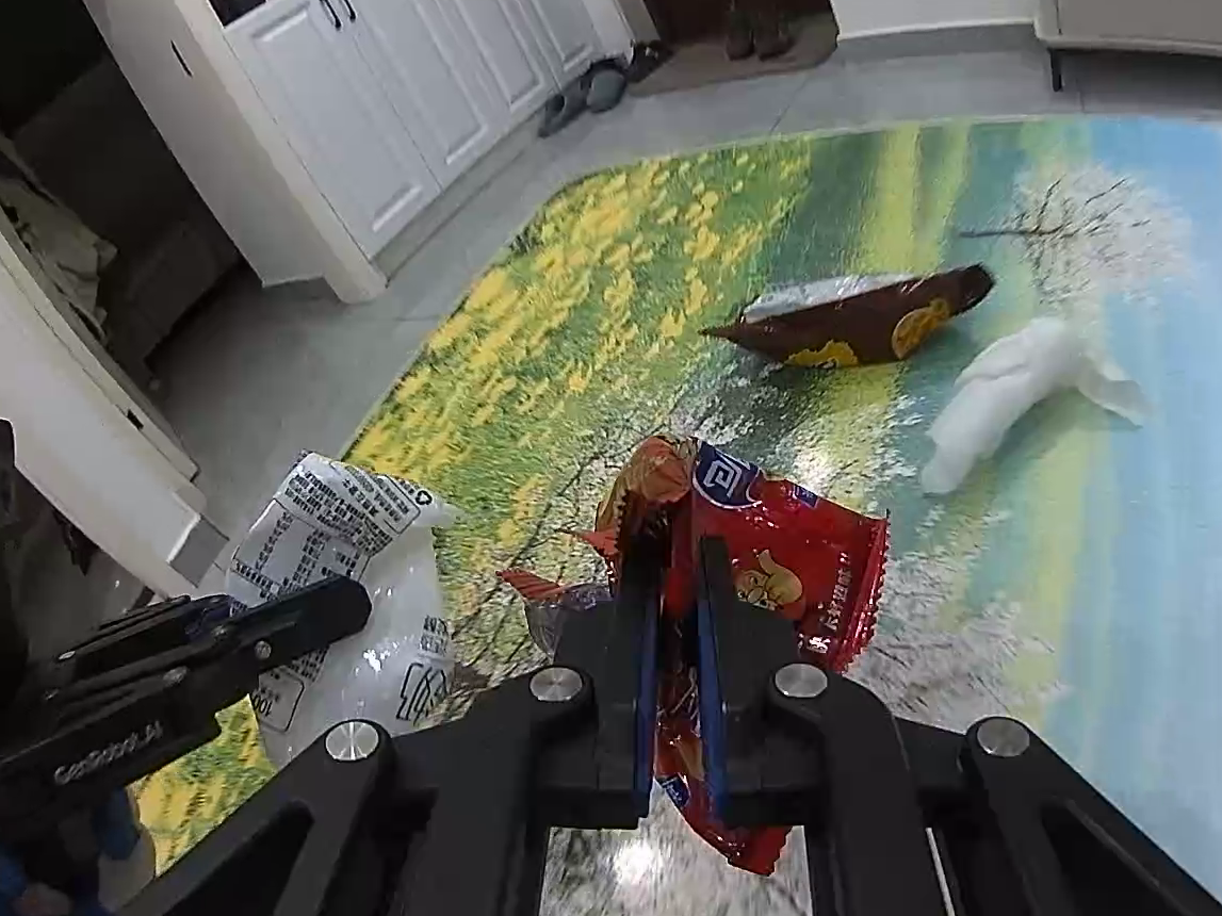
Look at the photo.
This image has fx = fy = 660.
If you cut the photo vertically between the crumpled tissue and the red snack wrapper, would the red snack wrapper be on the right-hand piece?

no

Suppose a lens blur is added that grows stronger with distance from the camera. Which of the brown foil packet near <864, 325> or the red snack wrapper would be more blurred?

the brown foil packet

If the crumpled tissue were nudged slightly leftward in the image, would it get farther sideways from the red snack wrapper?

no

Rotate this image 180 degrees: would the red snack wrapper then appear higher than the brown foil packet near <864, 325>?

yes

Which is nearer to bumping into the top border of the picture: the brown foil packet near <864, 325> or the red snack wrapper?

the brown foil packet

